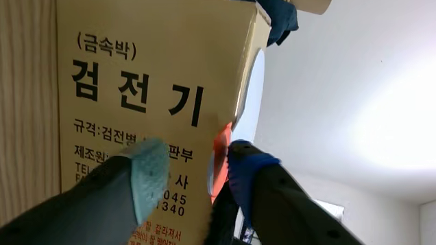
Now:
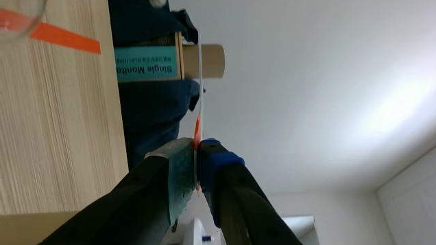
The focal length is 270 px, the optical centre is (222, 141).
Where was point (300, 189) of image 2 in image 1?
[339, 178]
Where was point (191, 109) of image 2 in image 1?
[278, 44]
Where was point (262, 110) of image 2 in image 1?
[334, 81]
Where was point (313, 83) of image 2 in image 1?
[400, 64]
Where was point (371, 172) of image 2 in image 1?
[423, 184]
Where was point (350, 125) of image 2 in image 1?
[422, 124]
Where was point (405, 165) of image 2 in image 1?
out of view
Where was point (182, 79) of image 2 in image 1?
[287, 1]
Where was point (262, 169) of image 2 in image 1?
[309, 144]
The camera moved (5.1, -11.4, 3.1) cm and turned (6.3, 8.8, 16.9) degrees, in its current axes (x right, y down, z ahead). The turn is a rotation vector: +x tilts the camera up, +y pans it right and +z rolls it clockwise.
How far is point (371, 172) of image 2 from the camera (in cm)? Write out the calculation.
Same point in image 1: (423, 184)
Lens distortion: too large to triangulate
Depth ≈ 219.5 cm
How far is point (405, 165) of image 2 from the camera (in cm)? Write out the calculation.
Same point in image 1: out of view, so can't triangulate
Depth ≈ 208.6 cm
